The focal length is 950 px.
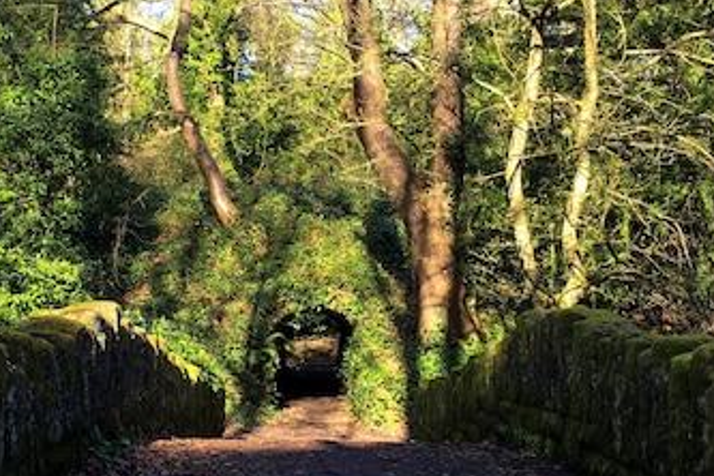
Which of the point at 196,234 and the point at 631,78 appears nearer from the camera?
the point at 631,78

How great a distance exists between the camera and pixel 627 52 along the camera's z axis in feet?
40.3

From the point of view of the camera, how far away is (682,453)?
523 cm

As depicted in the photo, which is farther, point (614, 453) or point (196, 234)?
point (196, 234)

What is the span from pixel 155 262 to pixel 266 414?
4.23 metres

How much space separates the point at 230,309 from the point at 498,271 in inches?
287

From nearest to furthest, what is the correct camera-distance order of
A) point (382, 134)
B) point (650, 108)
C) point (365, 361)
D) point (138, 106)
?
1. point (650, 108)
2. point (382, 134)
3. point (365, 361)
4. point (138, 106)

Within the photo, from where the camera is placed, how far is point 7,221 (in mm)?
16979

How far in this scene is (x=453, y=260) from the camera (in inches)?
669

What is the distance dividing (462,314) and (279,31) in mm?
6486

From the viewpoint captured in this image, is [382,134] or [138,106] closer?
[382,134]

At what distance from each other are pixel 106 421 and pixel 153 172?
16.8m

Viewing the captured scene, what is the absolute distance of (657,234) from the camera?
14.9 metres

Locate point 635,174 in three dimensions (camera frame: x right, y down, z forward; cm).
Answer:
(438, -99, 1523)

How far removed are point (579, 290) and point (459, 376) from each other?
202 cm

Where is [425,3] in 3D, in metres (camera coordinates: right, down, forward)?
(1.07, -3.68, 15.13)

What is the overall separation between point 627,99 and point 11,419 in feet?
31.8

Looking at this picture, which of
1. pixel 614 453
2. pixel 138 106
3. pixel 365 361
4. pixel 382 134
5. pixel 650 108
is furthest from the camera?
pixel 138 106

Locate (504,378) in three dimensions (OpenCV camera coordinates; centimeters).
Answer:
(160, 153, 1037)

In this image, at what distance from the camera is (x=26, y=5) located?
19282mm

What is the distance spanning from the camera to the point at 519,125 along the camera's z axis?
42.1 feet

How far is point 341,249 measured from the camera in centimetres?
2151

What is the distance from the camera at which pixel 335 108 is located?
58.7 ft
